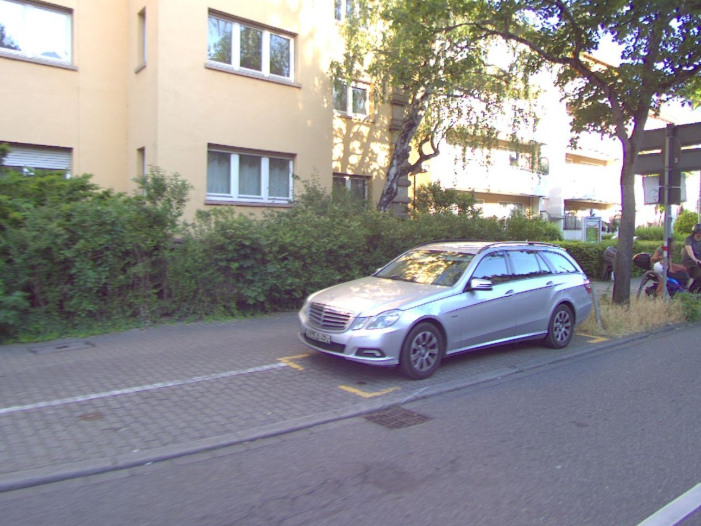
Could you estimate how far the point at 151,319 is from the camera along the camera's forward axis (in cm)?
881

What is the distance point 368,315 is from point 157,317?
4.42 metres

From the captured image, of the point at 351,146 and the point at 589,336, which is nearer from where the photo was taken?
the point at 589,336

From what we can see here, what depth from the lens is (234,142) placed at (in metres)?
12.4

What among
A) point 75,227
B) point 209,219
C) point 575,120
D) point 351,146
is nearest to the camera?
point 75,227

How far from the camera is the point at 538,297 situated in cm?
761

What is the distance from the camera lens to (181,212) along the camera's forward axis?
9628mm

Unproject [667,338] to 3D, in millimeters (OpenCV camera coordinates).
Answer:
(4896, 1107, 8850)

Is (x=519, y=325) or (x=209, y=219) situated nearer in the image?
(x=519, y=325)

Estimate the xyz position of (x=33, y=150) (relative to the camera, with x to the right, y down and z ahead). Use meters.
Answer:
(-7.11, -2.43, 11.47)

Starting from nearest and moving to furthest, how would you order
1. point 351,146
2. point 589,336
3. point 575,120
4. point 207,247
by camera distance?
point 589,336 < point 207,247 < point 575,120 < point 351,146

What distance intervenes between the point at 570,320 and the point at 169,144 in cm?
849

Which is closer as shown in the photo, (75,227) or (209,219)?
(75,227)

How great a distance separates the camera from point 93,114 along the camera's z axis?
39.7 feet

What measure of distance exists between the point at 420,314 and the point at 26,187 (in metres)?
6.82

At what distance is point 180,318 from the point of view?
9.25 m

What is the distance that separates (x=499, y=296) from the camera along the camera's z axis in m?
7.00

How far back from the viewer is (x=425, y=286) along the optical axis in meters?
6.53

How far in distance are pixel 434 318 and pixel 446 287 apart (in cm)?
39

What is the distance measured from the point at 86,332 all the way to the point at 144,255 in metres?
2.25

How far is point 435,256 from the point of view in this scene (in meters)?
7.83

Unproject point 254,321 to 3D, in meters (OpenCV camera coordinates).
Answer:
(-1.65, 0.97, 9.13)

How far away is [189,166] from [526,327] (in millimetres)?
7869
